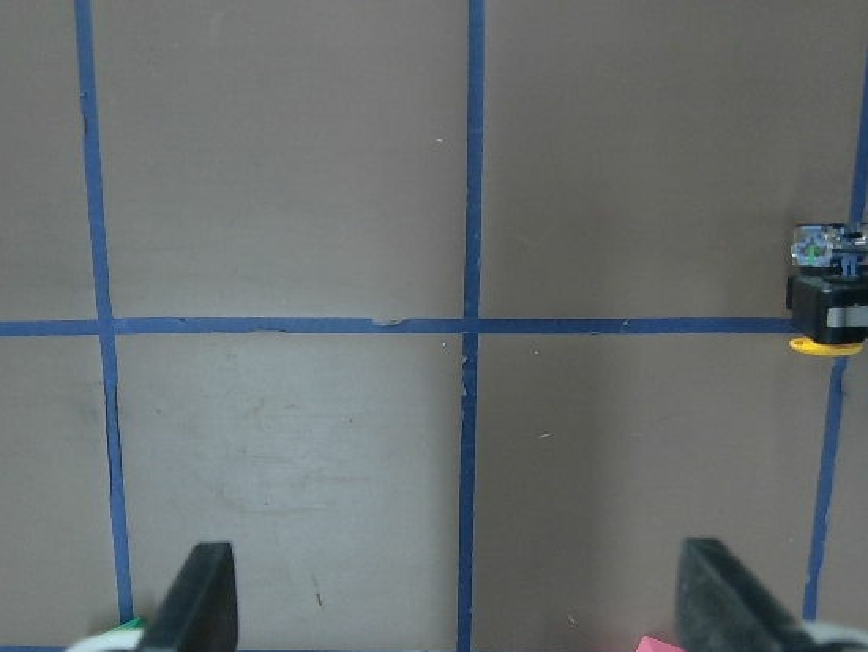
Query: up or down, end-effector frame, gripper line to the button near x=829, y=308, how far
Result: Up 2.2 cm
Query: Could you work out how far sideways the hand has to go to line up with the button near x=829, y=308?
Result: Right 22.7 cm
Query: The button near x=829, y=308: still ahead of the fingertips after they advance 70 cm in the direction they face?
Result: Nope
